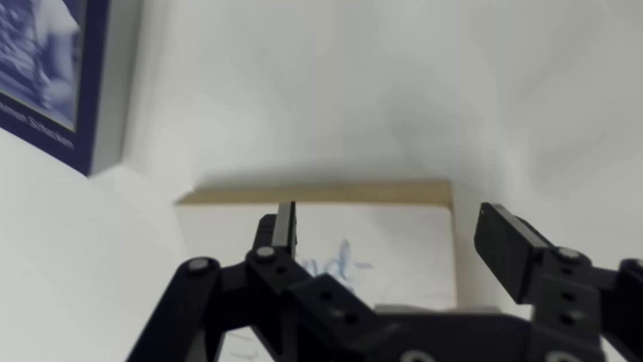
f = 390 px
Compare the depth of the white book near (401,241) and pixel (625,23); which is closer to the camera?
pixel (625,23)
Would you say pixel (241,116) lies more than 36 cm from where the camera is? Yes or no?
no
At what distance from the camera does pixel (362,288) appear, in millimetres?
207 mm
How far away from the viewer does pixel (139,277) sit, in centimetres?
28.8 cm
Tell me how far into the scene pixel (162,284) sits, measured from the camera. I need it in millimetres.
283 mm
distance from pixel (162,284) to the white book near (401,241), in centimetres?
18.7 cm
